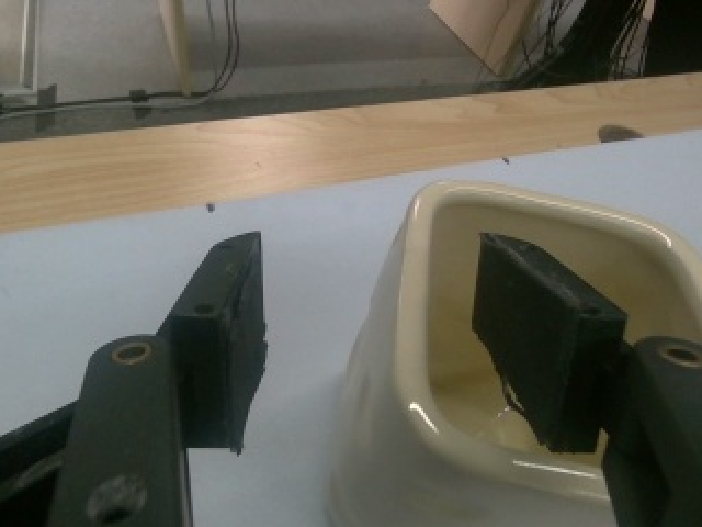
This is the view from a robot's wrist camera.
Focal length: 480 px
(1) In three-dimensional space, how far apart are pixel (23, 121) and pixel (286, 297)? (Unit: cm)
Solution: 146.3
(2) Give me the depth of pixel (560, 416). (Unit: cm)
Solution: 7.8
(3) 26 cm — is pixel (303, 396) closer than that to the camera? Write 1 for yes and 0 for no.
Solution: 1
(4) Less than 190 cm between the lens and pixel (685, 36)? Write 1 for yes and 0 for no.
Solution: 1
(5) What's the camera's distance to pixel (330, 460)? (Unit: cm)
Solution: 18.9
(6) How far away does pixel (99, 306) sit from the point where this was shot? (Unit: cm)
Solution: 21.2
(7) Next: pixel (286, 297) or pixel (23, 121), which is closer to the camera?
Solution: pixel (286, 297)
